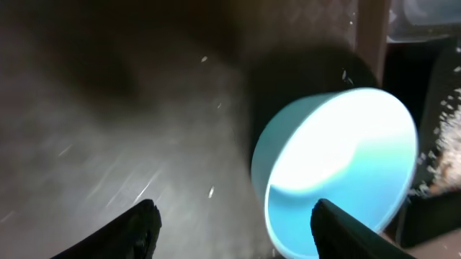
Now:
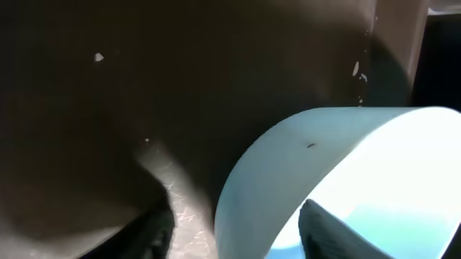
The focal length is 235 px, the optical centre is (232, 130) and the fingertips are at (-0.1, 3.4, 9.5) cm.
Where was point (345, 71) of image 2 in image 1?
[337, 75]
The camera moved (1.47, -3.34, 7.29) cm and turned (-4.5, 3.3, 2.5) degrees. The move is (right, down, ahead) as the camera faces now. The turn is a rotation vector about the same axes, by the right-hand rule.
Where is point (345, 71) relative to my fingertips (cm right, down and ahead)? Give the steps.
Same point in image 1: (337, 75)
Lens distortion: small
Corrected for the turn = (337, 75) rotated by (4.5, -3.3, -2.5) degrees = (320, 52)
Parallax in x = 320 − 345 = -25 px
Pixels from centre = 320 − 232 = 88 px
Depth = (focal length × move right − pixels from centre × move ahead) / parallax = (235 × 1.47 − 88 × 7.29) / (-25) = (345.45 − 641.52) / (-25) = -296.07 / (-25) = 11.8 cm
Right of the camera = (x − centre x) × depth / focal length = (345 − 232) × 11.8 / 235 = 5.7 cm
Down from the camera = (y − centre y) × depth / focal length = (71 − 130) × 11.8 / 235 = -3.0 cm
Offset = (right, down, depth) − fingertips = (5.7, -3.0, 11.8) − (-0.1, 3.4, 9.5) = (5.8, -6.4, 2.3) cm
Is that point where the fingertips would close? no
